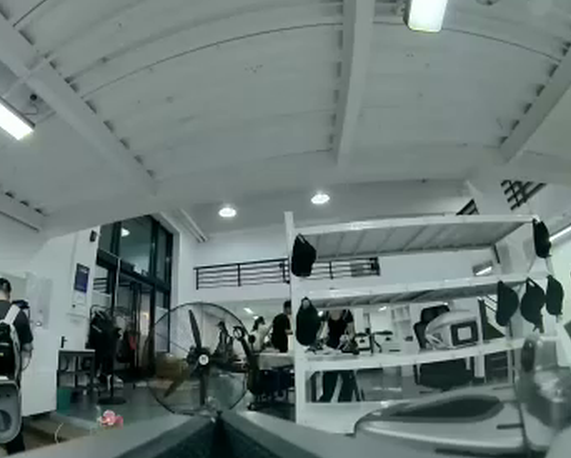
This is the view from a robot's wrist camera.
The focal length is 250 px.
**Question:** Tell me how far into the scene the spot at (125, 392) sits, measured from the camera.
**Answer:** 299.3 centimetres

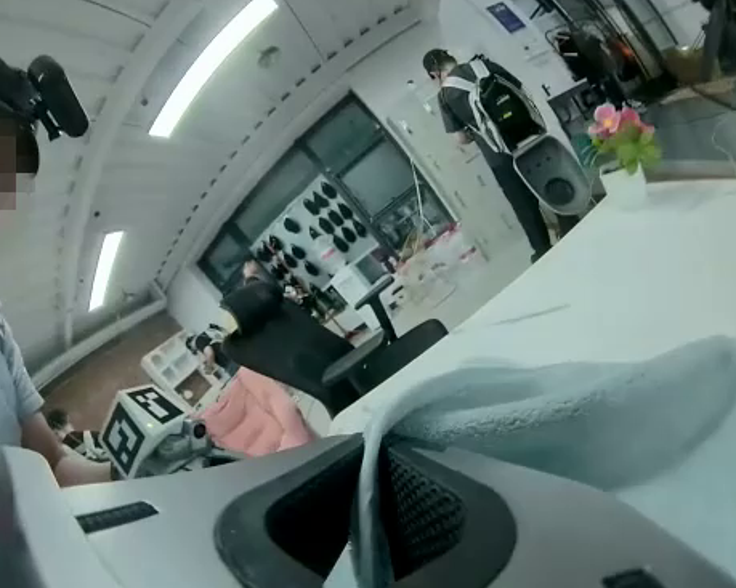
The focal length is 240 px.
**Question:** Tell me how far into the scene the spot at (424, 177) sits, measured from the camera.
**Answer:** 282.3 centimetres

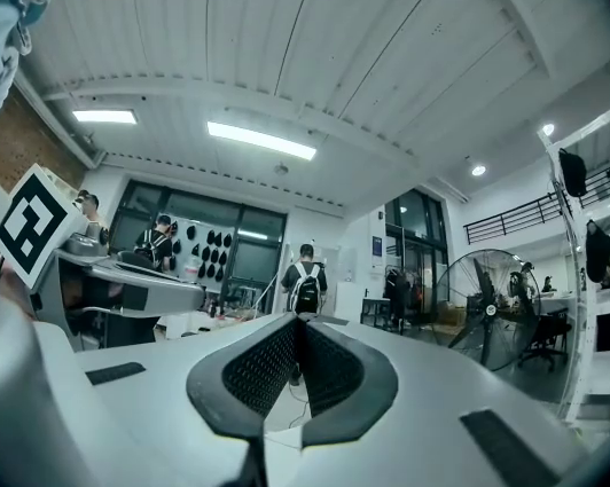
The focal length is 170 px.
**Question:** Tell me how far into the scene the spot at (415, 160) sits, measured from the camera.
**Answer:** 199.7 centimetres

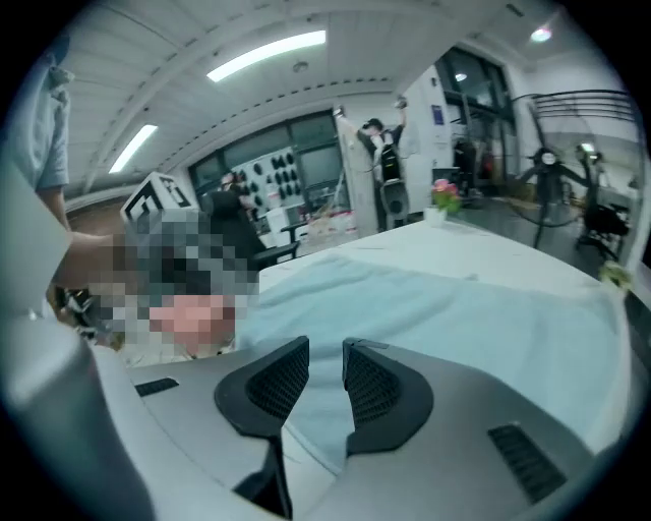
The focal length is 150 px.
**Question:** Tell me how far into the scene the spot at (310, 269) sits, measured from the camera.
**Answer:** 39.4 centimetres

